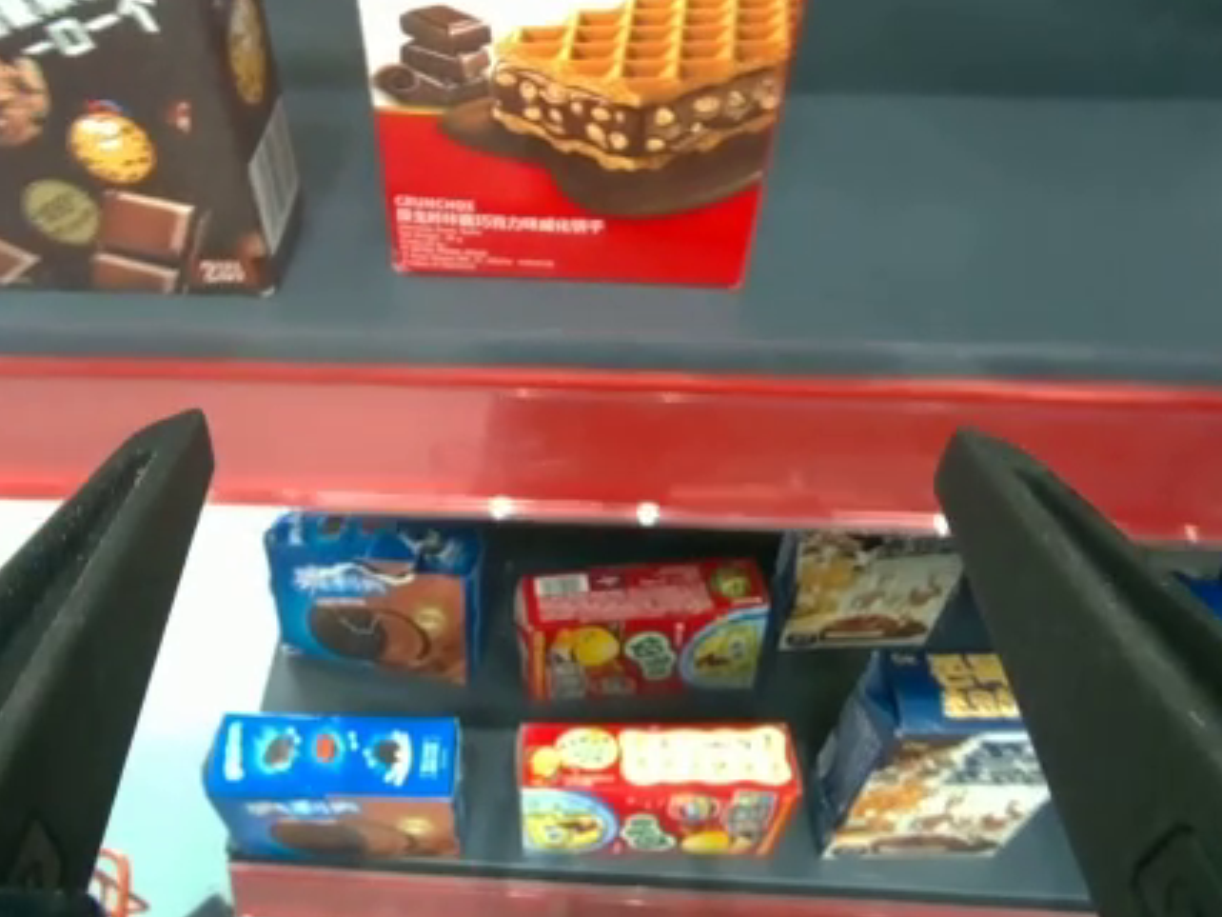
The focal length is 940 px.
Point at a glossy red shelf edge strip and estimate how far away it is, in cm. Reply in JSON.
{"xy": [1220, 467], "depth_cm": 22.4}
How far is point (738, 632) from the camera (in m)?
0.533
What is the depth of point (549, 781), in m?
0.470
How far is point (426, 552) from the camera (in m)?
0.536
